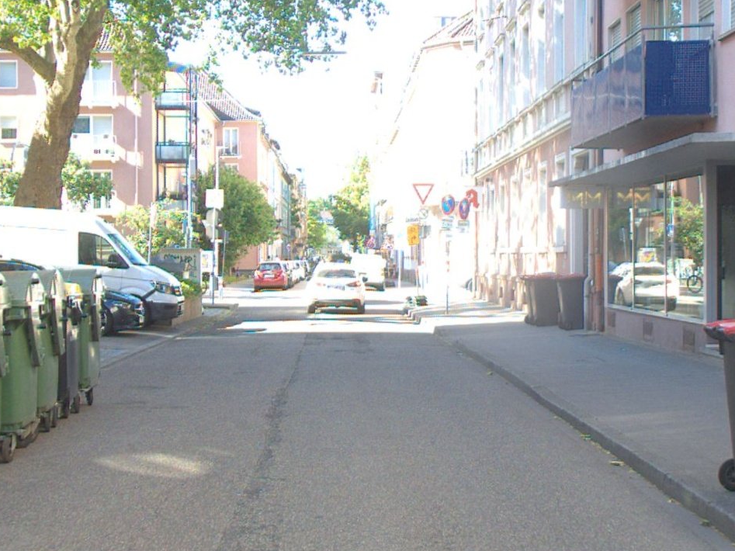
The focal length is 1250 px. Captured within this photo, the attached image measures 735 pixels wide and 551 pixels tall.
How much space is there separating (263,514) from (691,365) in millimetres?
9653

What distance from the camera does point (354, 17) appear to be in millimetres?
38379

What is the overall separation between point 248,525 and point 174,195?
62.3 m

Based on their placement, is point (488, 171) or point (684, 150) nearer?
point (684, 150)

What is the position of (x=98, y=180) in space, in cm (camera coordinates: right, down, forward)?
(-1268, -427, 5908)

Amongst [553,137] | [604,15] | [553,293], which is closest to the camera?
[604,15]

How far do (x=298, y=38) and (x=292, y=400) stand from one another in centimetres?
2664

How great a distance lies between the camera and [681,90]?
54.7ft

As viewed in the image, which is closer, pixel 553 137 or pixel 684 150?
pixel 684 150

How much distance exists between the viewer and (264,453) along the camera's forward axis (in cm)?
1027

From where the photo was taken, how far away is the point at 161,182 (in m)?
71.1

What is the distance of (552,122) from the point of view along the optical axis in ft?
97.3

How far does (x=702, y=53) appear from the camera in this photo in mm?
16661

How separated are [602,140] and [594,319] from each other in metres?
5.21

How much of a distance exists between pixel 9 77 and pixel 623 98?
181 ft

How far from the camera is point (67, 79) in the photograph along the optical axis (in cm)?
3204

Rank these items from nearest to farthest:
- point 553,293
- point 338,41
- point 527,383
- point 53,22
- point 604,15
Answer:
point 527,383, point 604,15, point 553,293, point 53,22, point 338,41

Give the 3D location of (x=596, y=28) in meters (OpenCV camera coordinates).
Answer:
(4.48, -4.61, 24.42)

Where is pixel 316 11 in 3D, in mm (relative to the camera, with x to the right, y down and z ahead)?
(-1421, -6959, 34583)

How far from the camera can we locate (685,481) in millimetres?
8541

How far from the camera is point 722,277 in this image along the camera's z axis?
56.8 ft

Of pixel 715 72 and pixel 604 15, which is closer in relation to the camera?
pixel 715 72

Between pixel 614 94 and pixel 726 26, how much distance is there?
2.48 metres
